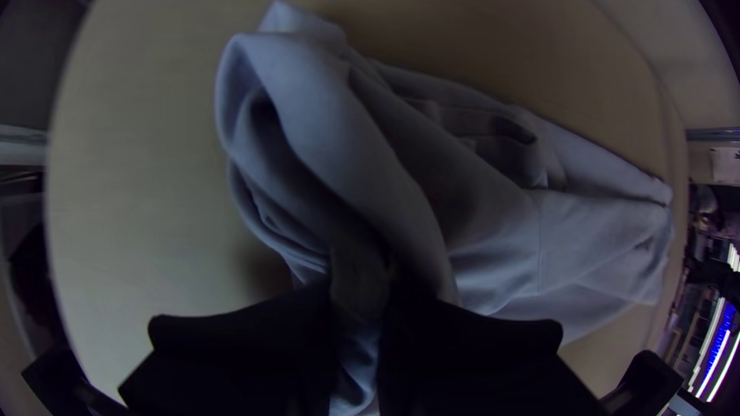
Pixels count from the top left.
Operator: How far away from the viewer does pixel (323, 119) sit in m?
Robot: 0.08
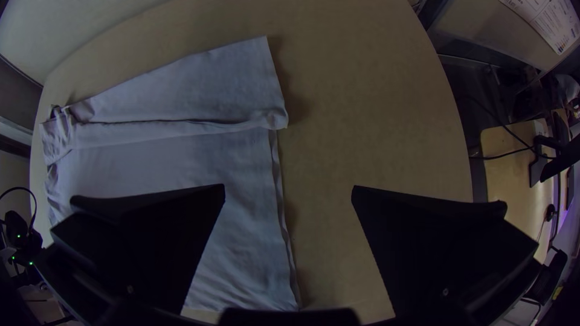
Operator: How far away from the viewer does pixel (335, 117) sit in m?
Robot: 0.26
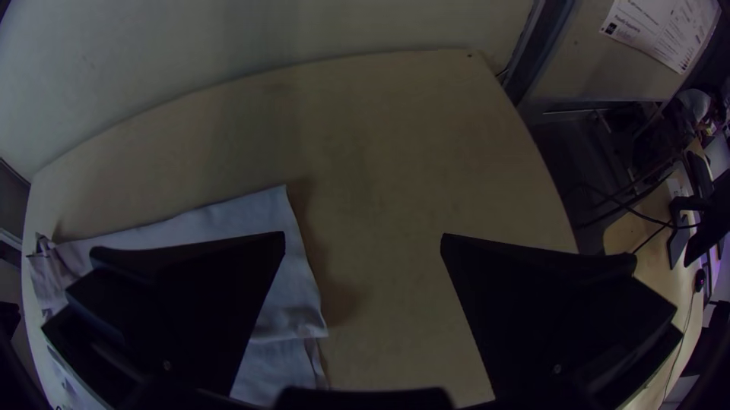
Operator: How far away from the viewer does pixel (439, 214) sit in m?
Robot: 0.24
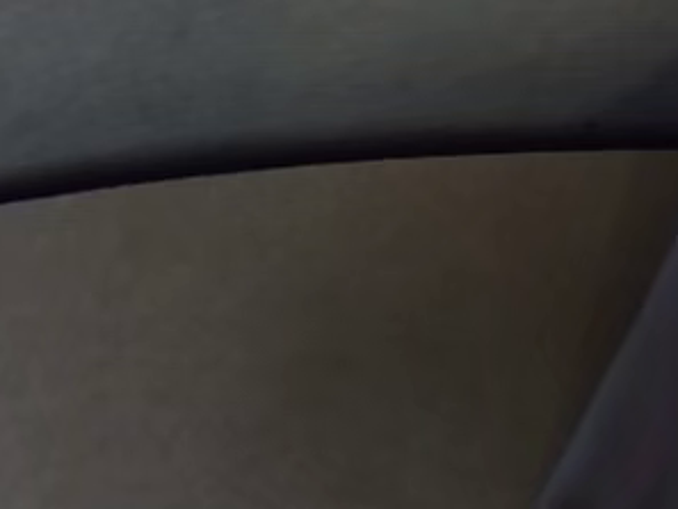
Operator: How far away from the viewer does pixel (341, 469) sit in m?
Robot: 0.13
